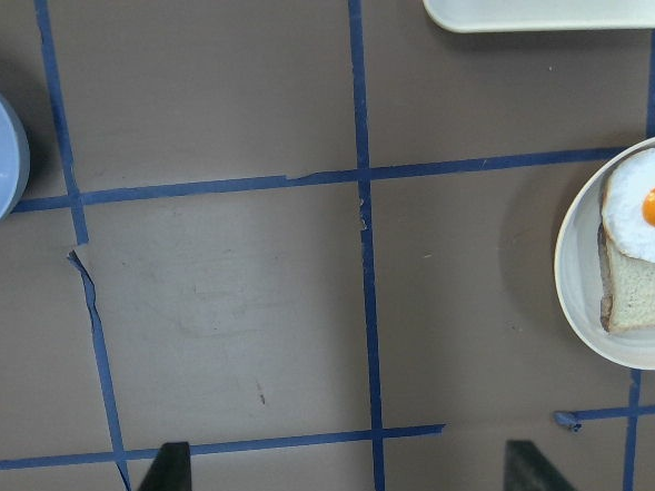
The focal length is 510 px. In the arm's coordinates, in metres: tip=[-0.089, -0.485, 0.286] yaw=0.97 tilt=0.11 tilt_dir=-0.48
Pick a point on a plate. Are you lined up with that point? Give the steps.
Plate: pixel (578, 277)
Going straight down, the gripper lands at: (313, 265)
Gap right in the picture ≈ 0.227 m
Gap up in the picture ≈ -0.011 m
Picture right, in the arm's axes = (cos(yaw), sin(yaw)) = (cos(0.97), sin(0.97)) = (0.565, 0.825)
Picture up, in the arm's axes = (-sin(yaw), cos(yaw)) = (-0.825, 0.565)
Move = gap right · picture right + gap up · picture up = 0.227 · (0.565, 0.825) + (-0.011) · (-0.825, 0.565) = (0.137, 0.181) m
Goal = tip + move = (-0.089, -0.485) + (0.137, 0.181) = (0.048, -0.304) m
Length of the move = √(0.137² + 0.181²) = 0.227 m
Lined up (within 0.02 m)? 0.227 ≥ 0.02, so no
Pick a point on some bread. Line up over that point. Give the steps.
Bread: pixel (627, 277)
Going straight down, the gripper lands at: (313, 265)
Gap right in the picture ≈ 0.263 m
Gap up in the picture ≈ -0.009 m
Picture right, in the arm's axes = (cos(yaw), sin(yaw)) = (cos(0.97), sin(0.97)) = (0.565, 0.825)
Picture up, in the arm's axes = (-sin(yaw), cos(yaw)) = (-0.825, 0.565)
Move = gap right · picture right + gap up · picture up = 0.263 · (0.565, 0.825) + (-0.009) · (-0.825, 0.565) = (0.156, 0.212) m
Goal = tip + move = (-0.089, -0.485) + (0.156, 0.212) = (0.067, -0.273) m
Length of the move = √(0.156² + 0.212²) = 0.263 m
Lined up before the move (within 0.02 m)? 0.263 ≥ 0.02, so no
